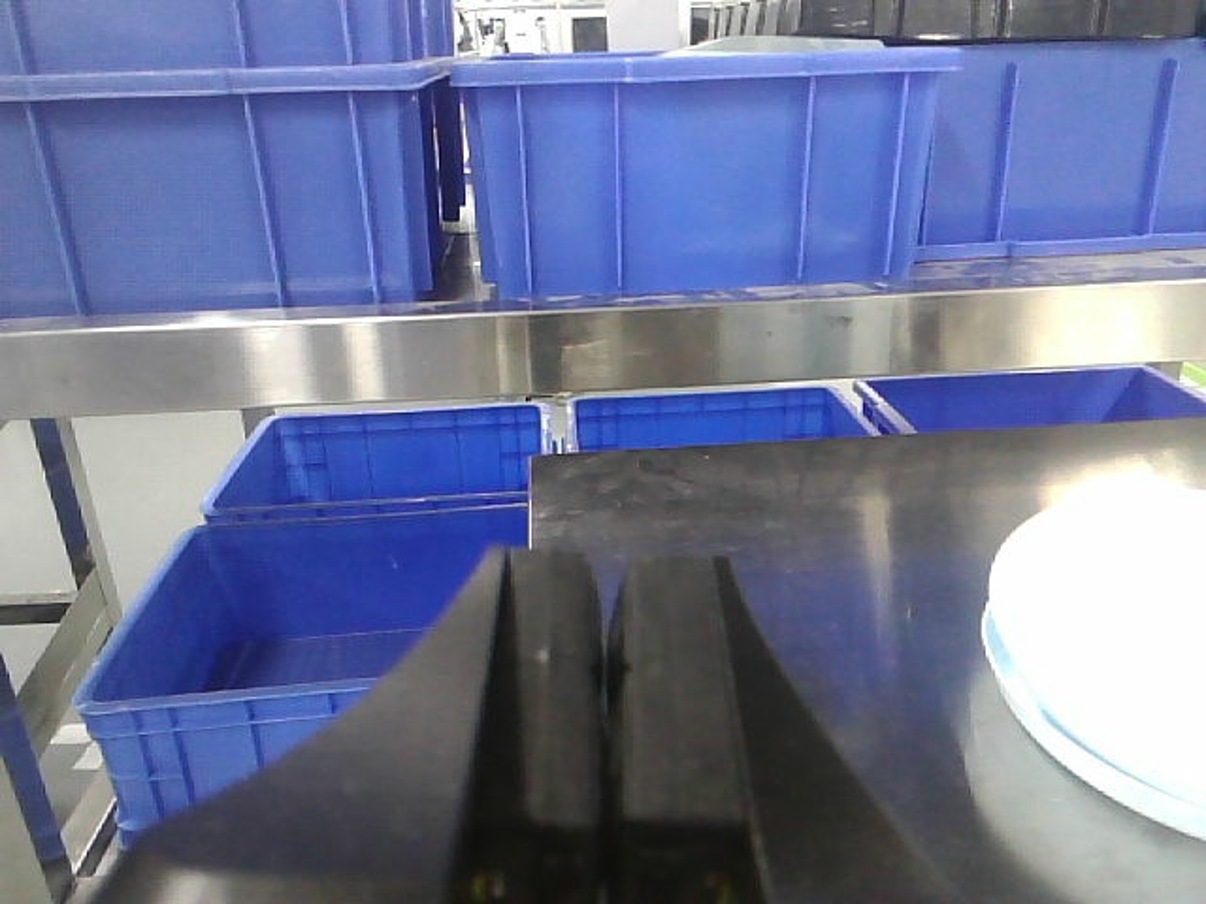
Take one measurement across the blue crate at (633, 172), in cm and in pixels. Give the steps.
Actual size ≈ 32.1 cm
Endpoints: (473, 178), (925, 162)
Apparent size = √((925 - 473)² + (178 - 162)²) = 452 px
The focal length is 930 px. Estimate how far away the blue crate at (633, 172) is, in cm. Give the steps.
Distance from the camera = focal length · actual size / apparent size = 930 · 32.1 / 452 = 66.0 cm
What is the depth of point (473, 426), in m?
1.422
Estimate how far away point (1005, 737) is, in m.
0.377
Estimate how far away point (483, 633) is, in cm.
9.3
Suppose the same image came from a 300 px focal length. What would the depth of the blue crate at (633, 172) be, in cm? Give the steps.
Distance from the camera = focal length · actual size / apparent size = 300 · 32.1 / 452 = 21.3 cm
